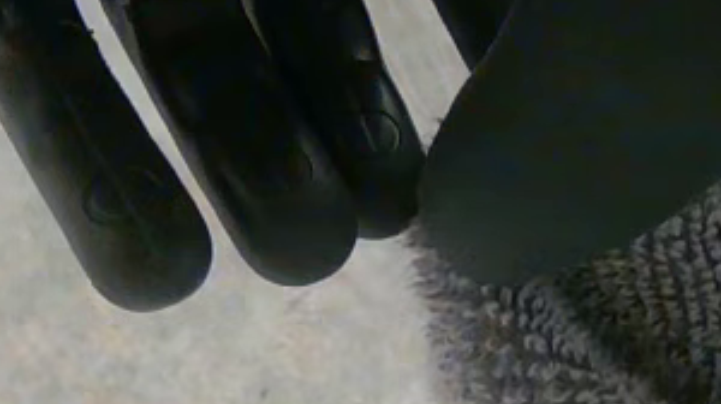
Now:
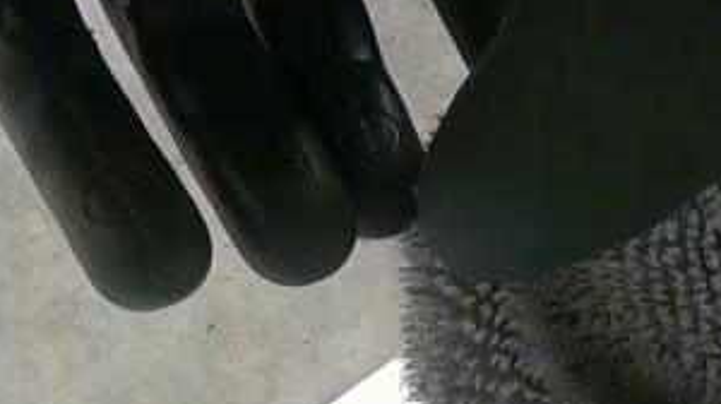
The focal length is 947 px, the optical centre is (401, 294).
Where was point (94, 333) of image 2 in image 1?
[151, 400]
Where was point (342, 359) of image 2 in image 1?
out of view
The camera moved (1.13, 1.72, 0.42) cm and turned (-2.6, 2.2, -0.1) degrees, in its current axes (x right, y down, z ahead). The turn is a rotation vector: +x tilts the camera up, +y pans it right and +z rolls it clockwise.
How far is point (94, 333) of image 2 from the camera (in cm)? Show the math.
Match in image 1: (151, 400)
Lens distortion: small
Corrected for the turn = (151, 400) rotated by (2.6, -2.2, 0.1) degrees = (113, 357)
Shift in y = 357 - 333 = 24 px
Pixels from centre = 357 - 294 = 63 px
Depth = (focal length × move down - pixels from centre × move ahead) / shift = (947 × 1.72 - 63 × 0.42) / 24 = (1628.84 - 26.46) / 24 = 1602.38 / 24 = 66.8 cm
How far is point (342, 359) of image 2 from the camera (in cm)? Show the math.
Match in image 1: out of view, so can't triangulate
Estimated depth ≈ 72.5 cm
